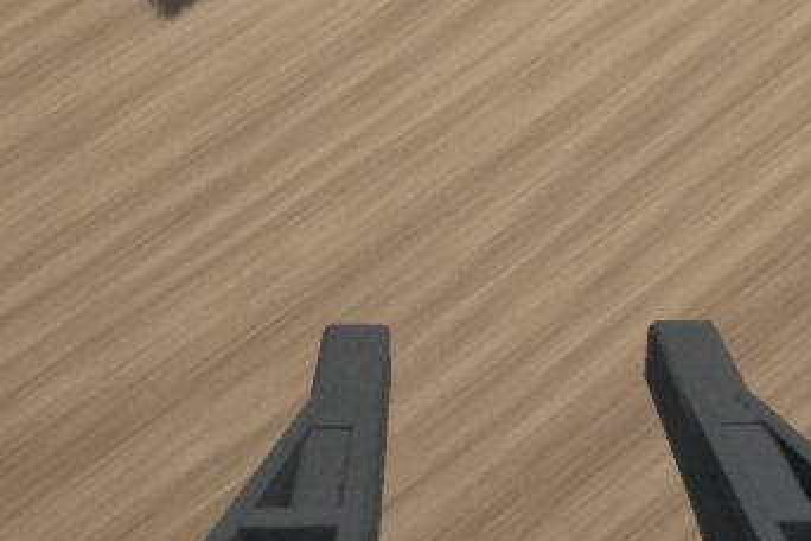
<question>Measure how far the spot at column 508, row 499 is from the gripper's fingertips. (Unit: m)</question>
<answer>0.252</answer>
